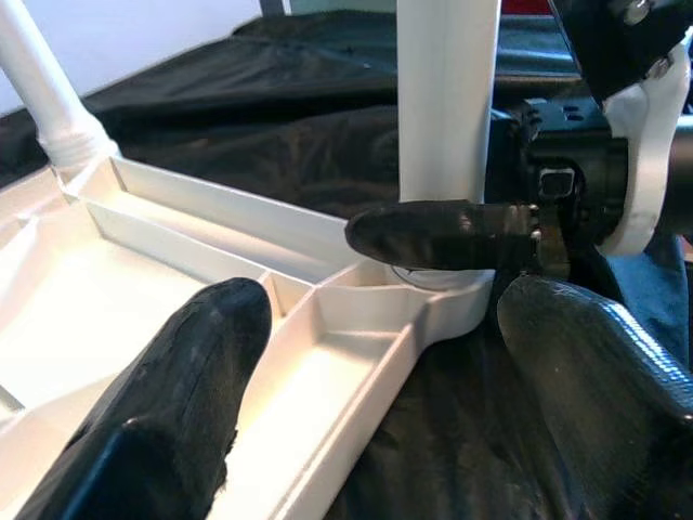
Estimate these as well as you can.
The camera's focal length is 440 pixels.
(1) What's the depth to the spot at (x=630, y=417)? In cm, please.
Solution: Roughly 6.2 centimeters.
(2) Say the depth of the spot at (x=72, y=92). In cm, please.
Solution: Roughly 34.0 centimeters.
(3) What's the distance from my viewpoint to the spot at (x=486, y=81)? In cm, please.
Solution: Roughly 16.1 centimeters.
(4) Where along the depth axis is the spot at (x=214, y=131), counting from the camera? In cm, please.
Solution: Roughly 43.9 centimeters.
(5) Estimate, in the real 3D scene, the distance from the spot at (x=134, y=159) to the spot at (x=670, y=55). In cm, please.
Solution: Roughly 43.5 centimeters.
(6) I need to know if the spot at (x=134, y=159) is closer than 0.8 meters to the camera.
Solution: Yep.
